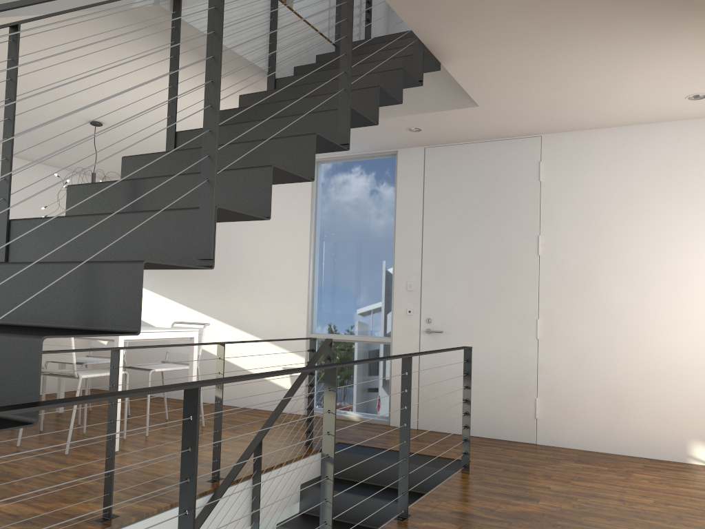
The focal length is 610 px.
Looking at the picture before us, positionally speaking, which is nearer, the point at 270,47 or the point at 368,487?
the point at 270,47

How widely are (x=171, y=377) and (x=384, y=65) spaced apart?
393cm

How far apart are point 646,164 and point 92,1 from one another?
11.2 feet

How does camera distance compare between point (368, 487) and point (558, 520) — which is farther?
point (368, 487)

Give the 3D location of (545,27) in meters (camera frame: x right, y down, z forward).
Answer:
(0.87, -1.14, 2.76)

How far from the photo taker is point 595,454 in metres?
4.02

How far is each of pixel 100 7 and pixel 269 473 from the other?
249 centimetres

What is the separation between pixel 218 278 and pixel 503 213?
267 centimetres

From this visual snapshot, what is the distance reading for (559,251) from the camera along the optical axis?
428 cm

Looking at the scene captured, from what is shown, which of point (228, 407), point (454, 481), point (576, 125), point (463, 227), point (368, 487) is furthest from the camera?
point (228, 407)

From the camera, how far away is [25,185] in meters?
5.69

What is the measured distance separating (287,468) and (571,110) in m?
2.81

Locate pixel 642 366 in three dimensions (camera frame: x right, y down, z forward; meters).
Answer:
(1.90, 0.56, 4.00)

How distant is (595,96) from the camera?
11.8 feet

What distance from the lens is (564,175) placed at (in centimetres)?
429

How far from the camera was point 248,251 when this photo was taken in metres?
5.52

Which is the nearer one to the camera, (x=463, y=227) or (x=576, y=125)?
(x=576, y=125)

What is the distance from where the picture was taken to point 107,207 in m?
2.16

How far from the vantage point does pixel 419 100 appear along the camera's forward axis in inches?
158

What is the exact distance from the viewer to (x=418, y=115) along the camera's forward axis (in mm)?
4043

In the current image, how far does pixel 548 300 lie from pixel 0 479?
3.48m

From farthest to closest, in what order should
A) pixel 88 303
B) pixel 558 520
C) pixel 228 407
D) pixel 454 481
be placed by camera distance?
pixel 228 407 > pixel 454 481 > pixel 558 520 > pixel 88 303

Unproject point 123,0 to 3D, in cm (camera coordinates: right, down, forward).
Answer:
(-101, -124, 270)
